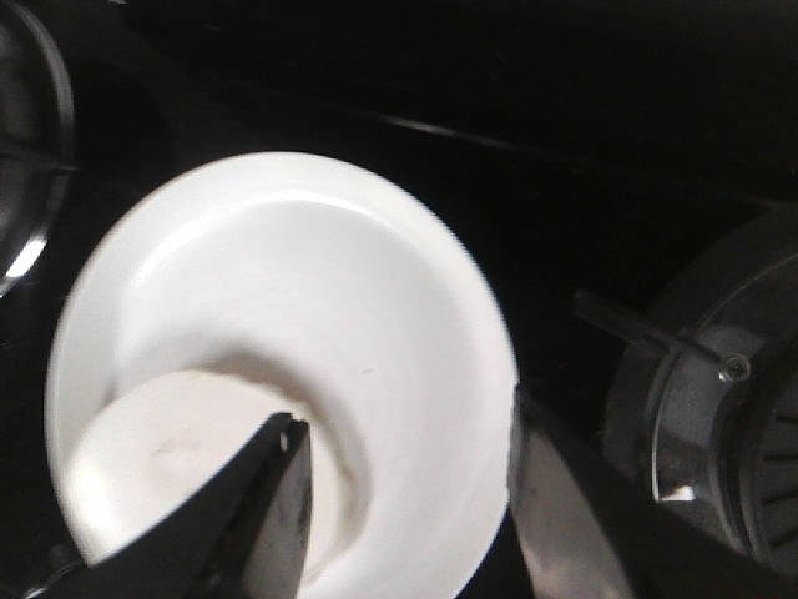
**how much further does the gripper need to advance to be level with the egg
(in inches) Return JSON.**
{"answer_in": 4.5}

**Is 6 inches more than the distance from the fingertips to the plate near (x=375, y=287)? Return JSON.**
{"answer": true}

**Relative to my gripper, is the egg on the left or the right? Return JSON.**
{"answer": "left"}

